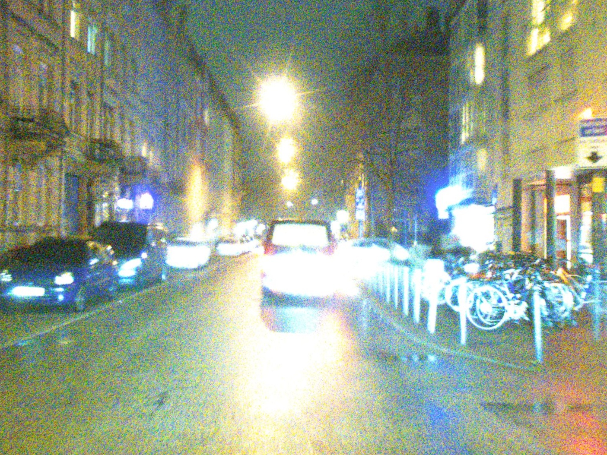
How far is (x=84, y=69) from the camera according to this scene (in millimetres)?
29380

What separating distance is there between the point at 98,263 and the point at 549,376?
10344 mm

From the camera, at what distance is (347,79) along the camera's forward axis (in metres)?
30.0

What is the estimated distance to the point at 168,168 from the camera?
44317 mm

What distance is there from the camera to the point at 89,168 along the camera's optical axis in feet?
99.2

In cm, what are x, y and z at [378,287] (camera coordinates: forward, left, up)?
(2066, -222, -171)

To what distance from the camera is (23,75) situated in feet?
77.5

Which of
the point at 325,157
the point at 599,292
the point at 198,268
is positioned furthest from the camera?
the point at 198,268

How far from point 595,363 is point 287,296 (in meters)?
8.66

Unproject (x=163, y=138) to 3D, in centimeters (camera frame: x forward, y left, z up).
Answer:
(4761, 952, 580)

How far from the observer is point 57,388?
23.9ft

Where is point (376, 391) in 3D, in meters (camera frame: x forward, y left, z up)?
(6.96, -0.73, -1.56)

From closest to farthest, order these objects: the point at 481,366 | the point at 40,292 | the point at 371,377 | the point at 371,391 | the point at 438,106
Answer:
the point at 371,391 → the point at 371,377 → the point at 481,366 → the point at 40,292 → the point at 438,106

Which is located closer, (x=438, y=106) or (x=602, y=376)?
(x=602, y=376)

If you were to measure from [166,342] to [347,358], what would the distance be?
2.83 meters

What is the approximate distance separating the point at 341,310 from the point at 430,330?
4556 millimetres

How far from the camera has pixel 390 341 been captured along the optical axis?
1064 centimetres

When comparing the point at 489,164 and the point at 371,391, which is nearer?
the point at 371,391

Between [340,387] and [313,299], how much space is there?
354 inches

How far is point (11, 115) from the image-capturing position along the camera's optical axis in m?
21.9

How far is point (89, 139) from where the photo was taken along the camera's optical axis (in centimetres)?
3105

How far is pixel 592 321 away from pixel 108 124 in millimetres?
26901
